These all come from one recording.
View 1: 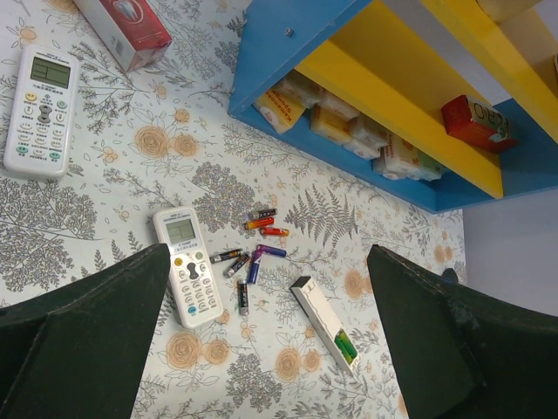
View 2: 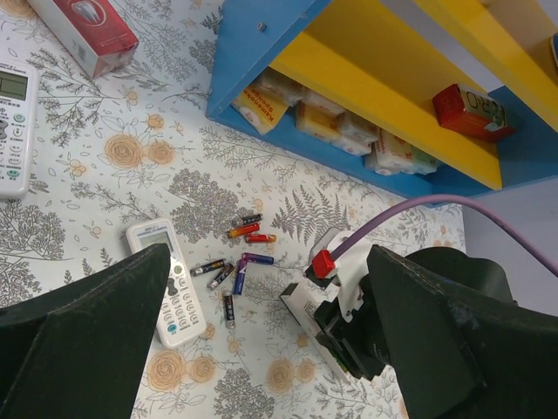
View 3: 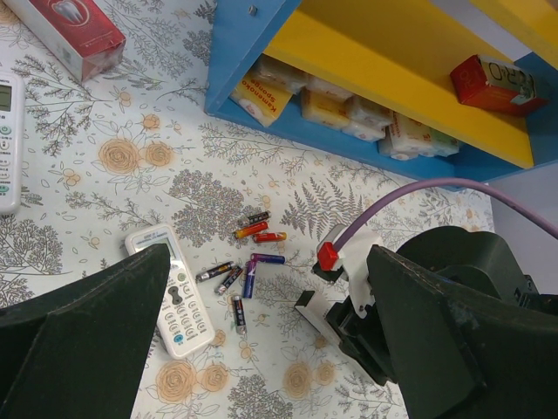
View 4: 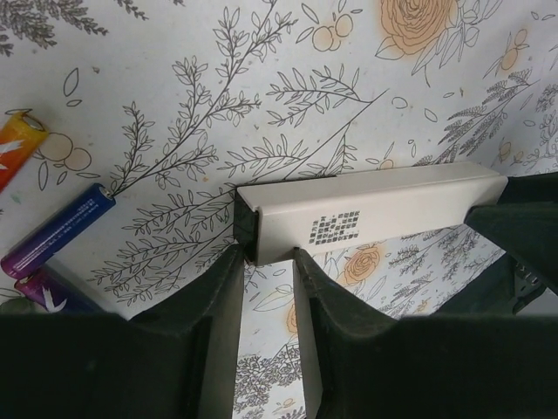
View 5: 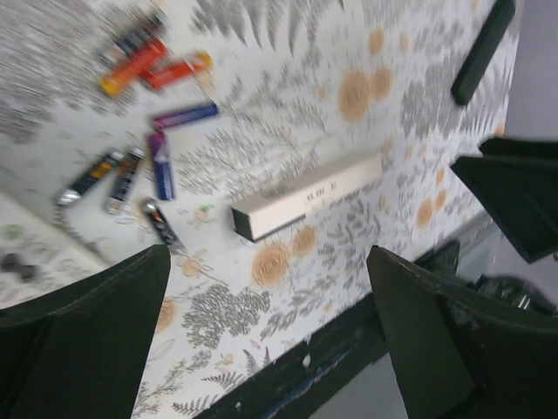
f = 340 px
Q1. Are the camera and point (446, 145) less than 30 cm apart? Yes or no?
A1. no

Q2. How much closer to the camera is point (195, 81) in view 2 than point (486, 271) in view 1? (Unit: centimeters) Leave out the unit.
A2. 33.6

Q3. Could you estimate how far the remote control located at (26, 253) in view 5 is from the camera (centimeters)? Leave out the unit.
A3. 16.8

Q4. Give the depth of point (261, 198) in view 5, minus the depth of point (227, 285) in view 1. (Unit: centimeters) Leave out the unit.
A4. -15.5

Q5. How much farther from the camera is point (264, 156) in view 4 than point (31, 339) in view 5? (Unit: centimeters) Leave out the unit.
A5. 8.2

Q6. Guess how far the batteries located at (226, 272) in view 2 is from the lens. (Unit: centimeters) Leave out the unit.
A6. 40.4

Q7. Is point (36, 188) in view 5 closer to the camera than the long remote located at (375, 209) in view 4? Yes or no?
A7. no

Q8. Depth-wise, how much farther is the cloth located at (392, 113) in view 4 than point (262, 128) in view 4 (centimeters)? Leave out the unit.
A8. 2.5

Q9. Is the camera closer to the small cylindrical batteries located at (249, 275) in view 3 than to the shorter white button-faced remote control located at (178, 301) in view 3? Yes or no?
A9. no

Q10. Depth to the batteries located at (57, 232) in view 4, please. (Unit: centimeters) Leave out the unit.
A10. 11.7

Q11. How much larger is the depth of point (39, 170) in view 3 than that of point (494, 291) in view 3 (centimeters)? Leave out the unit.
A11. 11.7

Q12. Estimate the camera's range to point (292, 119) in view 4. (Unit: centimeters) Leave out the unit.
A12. 14.5

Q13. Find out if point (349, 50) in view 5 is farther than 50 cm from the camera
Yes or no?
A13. no

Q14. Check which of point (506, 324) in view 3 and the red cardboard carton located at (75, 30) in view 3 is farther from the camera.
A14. red cardboard carton located at (75, 30) in view 3

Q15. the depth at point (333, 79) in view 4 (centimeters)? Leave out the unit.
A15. 14.4

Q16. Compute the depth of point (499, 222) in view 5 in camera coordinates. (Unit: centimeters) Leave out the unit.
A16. 22.6

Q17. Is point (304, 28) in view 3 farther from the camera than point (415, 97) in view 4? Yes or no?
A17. yes

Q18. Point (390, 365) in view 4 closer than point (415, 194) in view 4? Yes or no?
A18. yes

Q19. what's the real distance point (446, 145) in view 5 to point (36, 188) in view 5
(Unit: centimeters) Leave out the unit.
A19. 45.1

